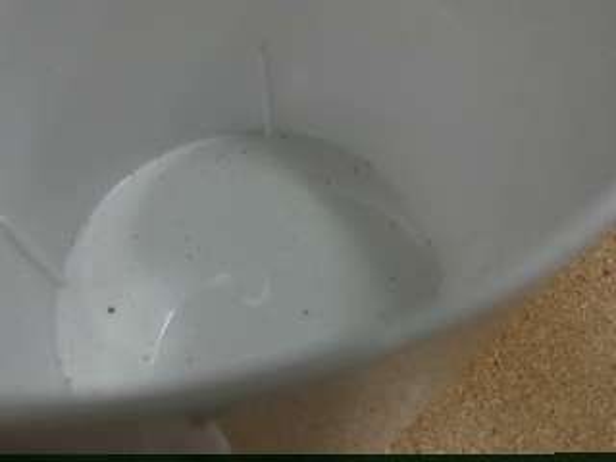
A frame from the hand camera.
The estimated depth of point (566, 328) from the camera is 20.5 cm.
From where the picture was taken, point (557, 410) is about 19.2 cm away.
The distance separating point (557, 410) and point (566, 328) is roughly 2.9 cm.
